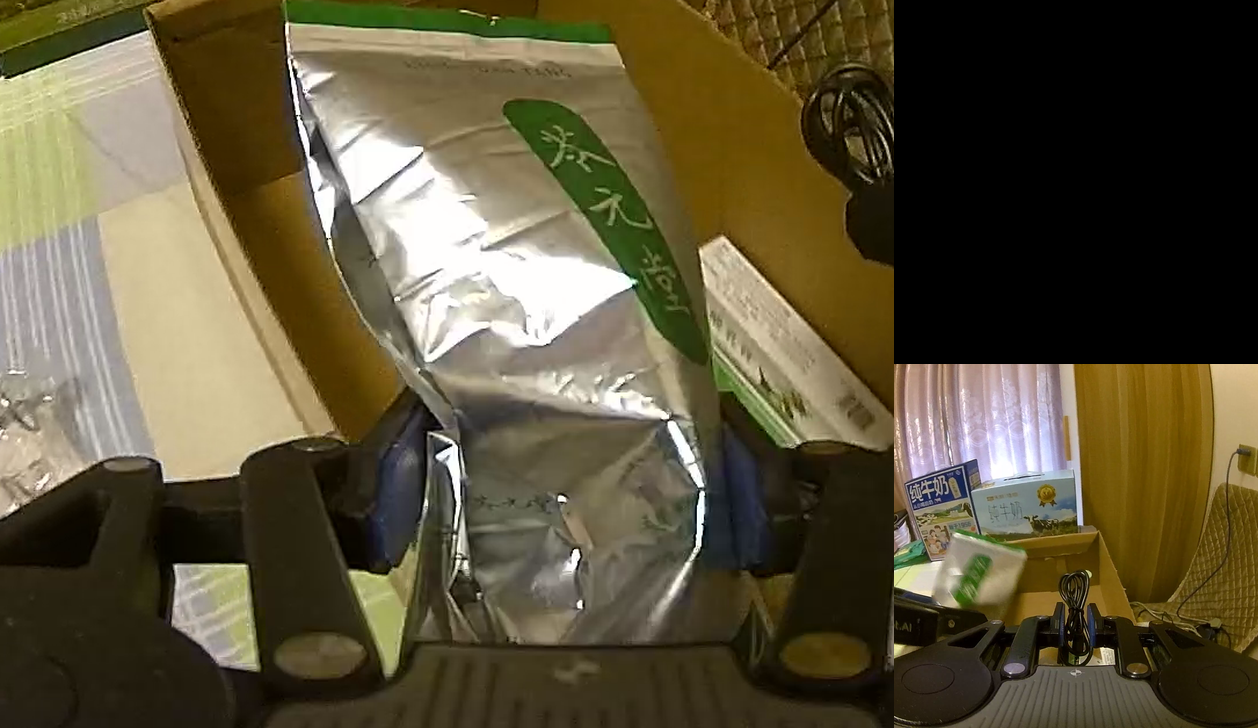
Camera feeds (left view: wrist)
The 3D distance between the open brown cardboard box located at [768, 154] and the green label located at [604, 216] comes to 232 millimeters.
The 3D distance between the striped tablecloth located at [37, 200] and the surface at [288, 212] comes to 150 millimeters.
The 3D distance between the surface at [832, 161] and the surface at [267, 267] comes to 292 millimeters.
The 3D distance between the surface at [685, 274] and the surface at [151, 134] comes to 410 millimeters.
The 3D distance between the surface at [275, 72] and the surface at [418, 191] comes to 284 millimeters.
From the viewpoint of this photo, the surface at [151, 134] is 472 millimeters away.
